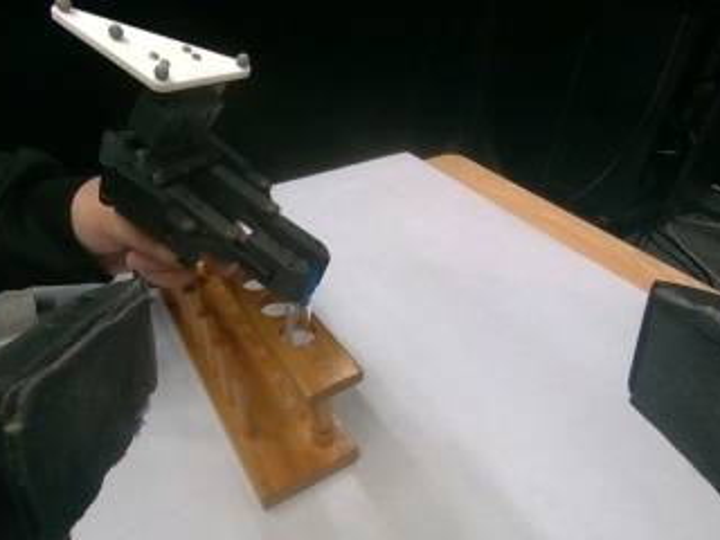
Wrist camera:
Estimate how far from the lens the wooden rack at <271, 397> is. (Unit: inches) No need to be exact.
Estimated at 13 inches.
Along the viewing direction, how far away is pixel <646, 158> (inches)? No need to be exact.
Roughly 61 inches.
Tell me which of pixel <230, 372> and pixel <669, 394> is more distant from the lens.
Probably pixel <230, 372>.
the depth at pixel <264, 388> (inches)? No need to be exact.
Its depth is about 14 inches.
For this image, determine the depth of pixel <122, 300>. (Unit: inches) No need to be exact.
Around 3 inches.
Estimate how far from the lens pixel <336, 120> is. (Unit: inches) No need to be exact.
The depth is 58 inches.
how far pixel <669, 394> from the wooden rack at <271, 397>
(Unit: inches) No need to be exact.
12 inches or so.
